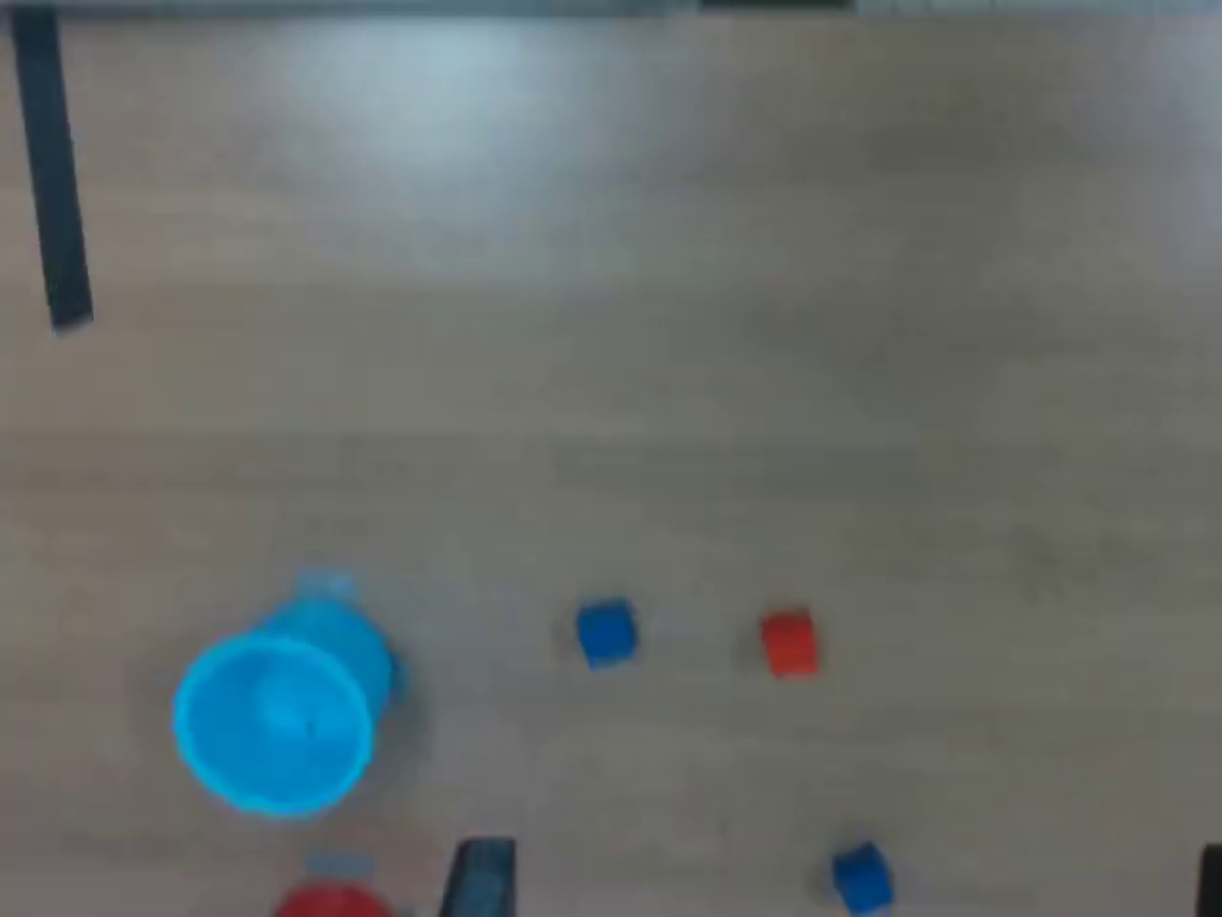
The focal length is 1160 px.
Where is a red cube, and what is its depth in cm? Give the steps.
Pixel: (791, 644)
Endpoints: (784, 609), (795, 675)
Size in pixels = √((795 - 784)² + (675 - 609)²) = 67 px
Real size ≈ 3.7 cm
Distance from the camera = focal length · real size / size in pixels = 1160 · 3.7 / 67 = 64.1 cm
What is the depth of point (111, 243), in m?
0.595
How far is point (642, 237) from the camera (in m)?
0.575
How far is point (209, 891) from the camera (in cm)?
70.2
